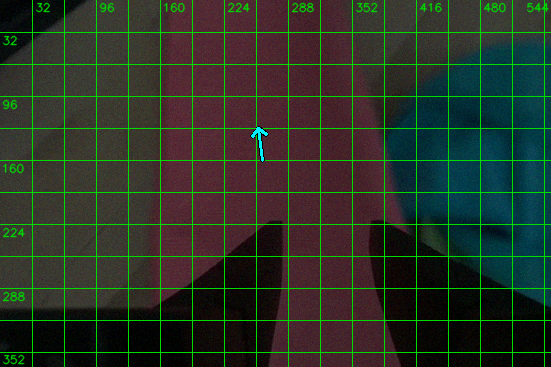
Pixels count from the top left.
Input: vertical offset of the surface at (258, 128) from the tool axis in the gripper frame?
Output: Up: 0.4 cm.
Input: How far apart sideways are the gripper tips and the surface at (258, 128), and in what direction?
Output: Left: 3.7 cm.
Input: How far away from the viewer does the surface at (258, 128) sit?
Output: 22.4 cm.
